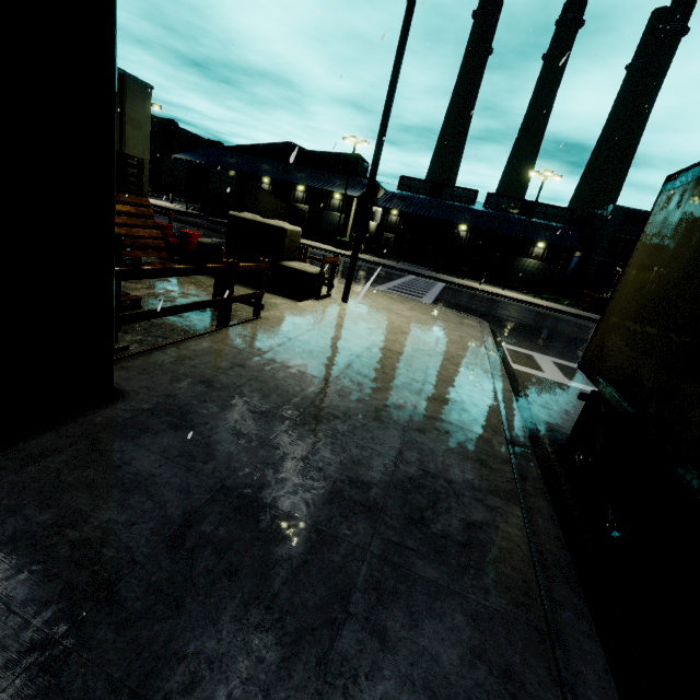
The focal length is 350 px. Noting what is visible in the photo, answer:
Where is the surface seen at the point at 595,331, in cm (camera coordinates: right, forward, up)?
(380, 542, 28)

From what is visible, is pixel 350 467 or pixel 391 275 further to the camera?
pixel 391 275

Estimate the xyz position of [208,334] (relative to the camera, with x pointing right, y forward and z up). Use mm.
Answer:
(-2354, 5816, 264)

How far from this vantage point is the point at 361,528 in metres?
2.73

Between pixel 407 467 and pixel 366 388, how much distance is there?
1.75 m

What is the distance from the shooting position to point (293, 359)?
563 centimetres

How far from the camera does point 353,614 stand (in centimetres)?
211

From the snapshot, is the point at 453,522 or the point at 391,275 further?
the point at 391,275

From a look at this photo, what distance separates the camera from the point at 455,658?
6.58 ft

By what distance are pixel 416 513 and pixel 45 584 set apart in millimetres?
2492

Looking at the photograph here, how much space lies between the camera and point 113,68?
104 inches

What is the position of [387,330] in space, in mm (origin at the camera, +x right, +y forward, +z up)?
(941, 8727, 477)

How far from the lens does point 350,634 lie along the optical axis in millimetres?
2000

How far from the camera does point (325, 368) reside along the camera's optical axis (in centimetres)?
559

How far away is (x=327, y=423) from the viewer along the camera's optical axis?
13.3 ft

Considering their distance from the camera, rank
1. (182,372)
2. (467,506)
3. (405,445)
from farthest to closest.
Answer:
(182,372) → (405,445) → (467,506)

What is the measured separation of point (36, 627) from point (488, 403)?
18.3ft

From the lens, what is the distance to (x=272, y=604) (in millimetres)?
2059

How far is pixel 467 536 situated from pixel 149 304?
22.6ft

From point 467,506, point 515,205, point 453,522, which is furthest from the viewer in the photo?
point 515,205

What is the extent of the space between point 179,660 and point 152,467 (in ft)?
4.81

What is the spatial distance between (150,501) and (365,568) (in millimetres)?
1610

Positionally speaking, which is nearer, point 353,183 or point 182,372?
point 182,372
